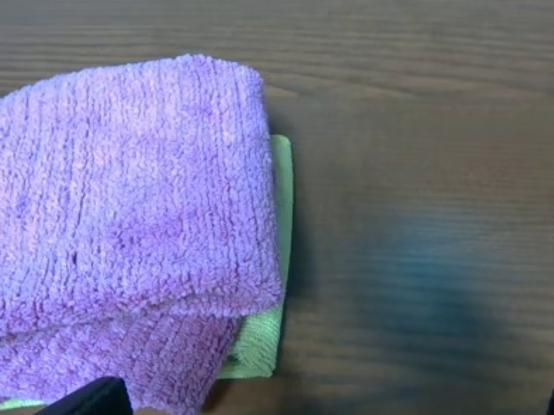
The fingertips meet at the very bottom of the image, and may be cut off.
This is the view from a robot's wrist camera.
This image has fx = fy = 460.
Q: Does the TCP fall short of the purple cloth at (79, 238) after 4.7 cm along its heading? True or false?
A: True.
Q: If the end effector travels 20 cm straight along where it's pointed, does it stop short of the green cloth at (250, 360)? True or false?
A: False.
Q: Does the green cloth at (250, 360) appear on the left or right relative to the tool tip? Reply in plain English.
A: The green cloth at (250, 360) is positioned to the gripper's left.
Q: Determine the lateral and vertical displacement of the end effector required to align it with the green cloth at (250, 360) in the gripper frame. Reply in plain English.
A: The sideways and vertical offset from the gripper's axis to the green cloth at (250, 360) is 3.2 cm to the left and 5.6 cm down.
